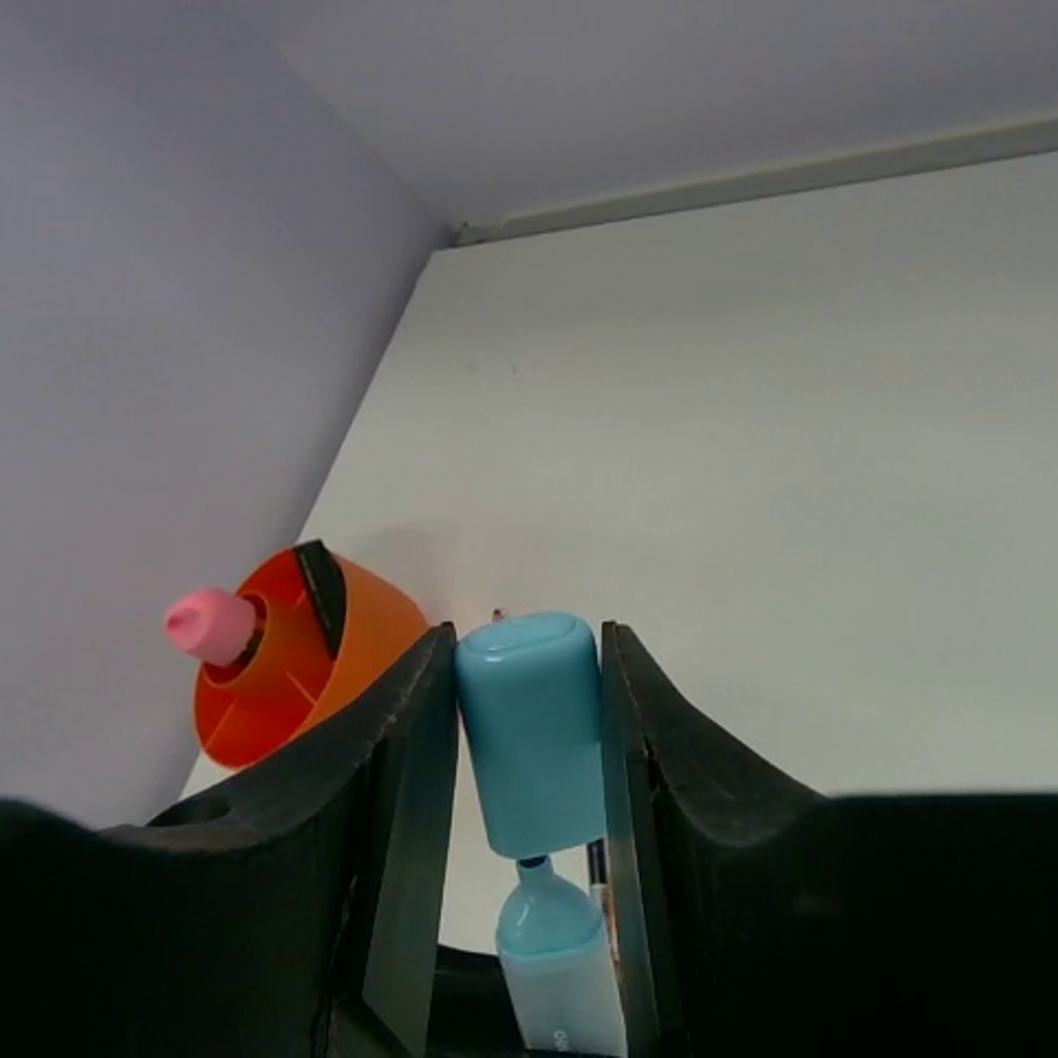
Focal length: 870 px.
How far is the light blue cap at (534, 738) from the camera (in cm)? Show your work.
True size ≈ 4.1 cm
Edge pixels: (520, 618), (549, 852)
Apparent size = √((549 − 520)² + (852 − 618)²) = 236 px
Distance = focal length × true size / apparent size = 870 × 4.1 / 236 = 15.1 cm
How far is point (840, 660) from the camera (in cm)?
42.3
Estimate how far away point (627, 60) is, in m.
0.59
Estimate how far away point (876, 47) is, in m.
0.51
